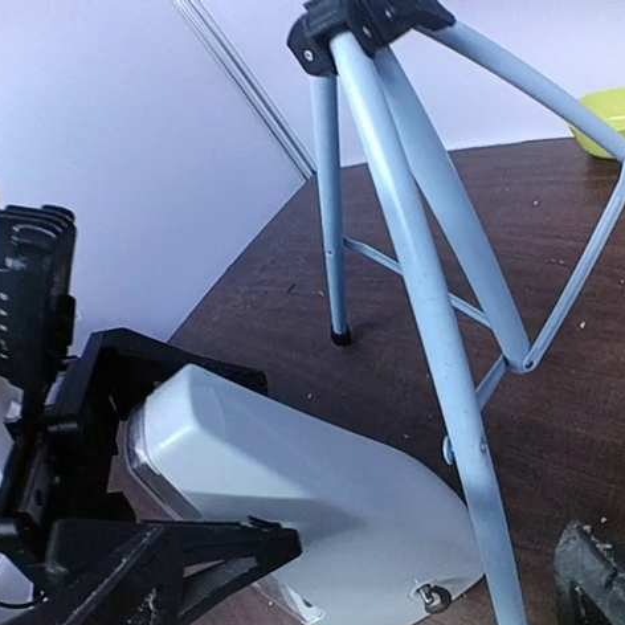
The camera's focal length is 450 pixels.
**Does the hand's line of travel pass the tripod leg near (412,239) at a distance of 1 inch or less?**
no

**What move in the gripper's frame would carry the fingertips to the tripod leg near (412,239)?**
0.015 m to the right, then 0.052 m up, then 0.079 m forward

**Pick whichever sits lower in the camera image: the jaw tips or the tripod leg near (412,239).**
the jaw tips

